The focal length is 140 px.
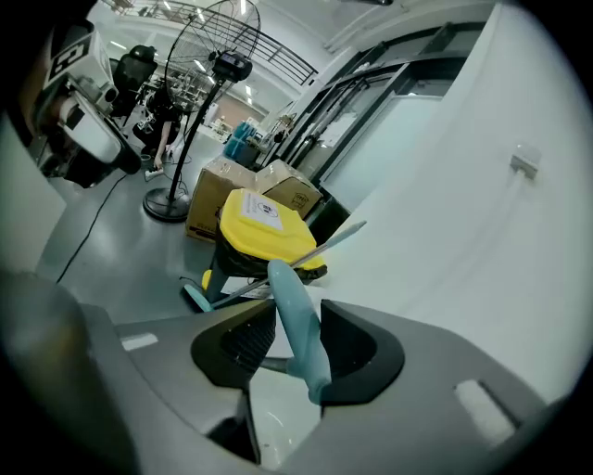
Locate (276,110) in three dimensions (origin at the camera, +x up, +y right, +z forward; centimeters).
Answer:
(367.9, -62.7, 329.1)

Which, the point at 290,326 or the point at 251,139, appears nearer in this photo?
the point at 290,326

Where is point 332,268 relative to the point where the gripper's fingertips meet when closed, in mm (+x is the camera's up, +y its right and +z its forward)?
(-61, 127, 372)

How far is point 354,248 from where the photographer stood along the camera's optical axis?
0.44 meters

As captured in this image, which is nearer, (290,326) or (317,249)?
(290,326)

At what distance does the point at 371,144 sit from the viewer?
923mm

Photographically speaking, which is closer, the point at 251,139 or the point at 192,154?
the point at 192,154

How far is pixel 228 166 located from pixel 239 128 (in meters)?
2.38

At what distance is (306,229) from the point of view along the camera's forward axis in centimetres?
59.4

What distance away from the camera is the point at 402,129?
2.351 ft

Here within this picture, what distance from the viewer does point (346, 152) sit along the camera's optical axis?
1.11 metres

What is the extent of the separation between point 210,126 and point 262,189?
5.44 m

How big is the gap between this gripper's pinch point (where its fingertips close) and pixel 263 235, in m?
0.31

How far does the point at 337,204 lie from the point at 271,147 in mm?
2244

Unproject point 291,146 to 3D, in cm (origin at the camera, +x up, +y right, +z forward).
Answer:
(161.7, -11.7, 226.7)

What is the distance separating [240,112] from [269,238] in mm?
5614

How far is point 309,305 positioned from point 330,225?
1.16 m

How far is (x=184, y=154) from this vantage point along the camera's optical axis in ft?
2.21

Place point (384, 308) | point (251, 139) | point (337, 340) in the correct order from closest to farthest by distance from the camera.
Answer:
point (337, 340), point (384, 308), point (251, 139)

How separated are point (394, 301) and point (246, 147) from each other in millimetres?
3122

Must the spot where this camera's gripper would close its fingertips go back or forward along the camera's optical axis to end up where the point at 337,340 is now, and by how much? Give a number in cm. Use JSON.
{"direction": "back", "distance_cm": 3.0}

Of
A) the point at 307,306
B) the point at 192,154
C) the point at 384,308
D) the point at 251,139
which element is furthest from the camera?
the point at 251,139

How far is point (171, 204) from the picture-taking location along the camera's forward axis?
793 millimetres

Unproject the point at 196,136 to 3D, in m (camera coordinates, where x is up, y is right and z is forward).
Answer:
(2.369, -2.407, 2.498)

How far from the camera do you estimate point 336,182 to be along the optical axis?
1114 mm

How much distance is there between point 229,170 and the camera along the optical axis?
79.5 centimetres

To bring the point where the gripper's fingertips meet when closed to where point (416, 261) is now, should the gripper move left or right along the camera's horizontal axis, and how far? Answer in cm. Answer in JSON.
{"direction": "right", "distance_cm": 30.1}
